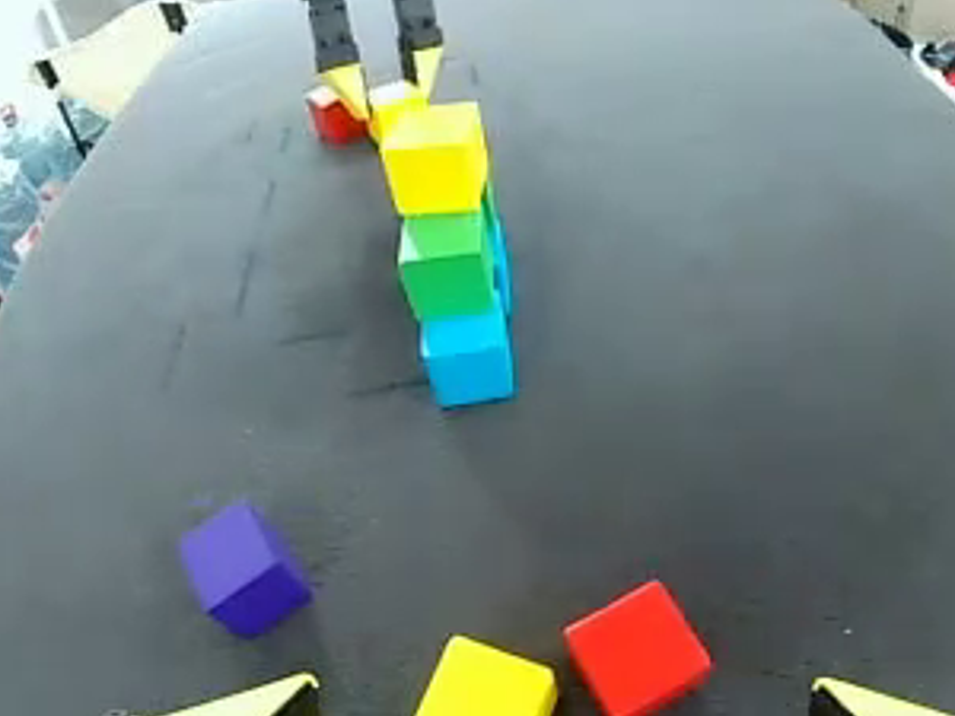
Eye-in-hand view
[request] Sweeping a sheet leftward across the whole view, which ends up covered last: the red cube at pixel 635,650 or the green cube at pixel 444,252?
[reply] The green cube.
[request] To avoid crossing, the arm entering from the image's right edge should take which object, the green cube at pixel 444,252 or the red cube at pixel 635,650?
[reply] The red cube.
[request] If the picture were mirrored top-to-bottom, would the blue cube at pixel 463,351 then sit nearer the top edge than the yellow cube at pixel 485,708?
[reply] No.
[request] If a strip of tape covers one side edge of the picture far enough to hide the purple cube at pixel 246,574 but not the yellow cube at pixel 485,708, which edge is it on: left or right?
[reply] Left.
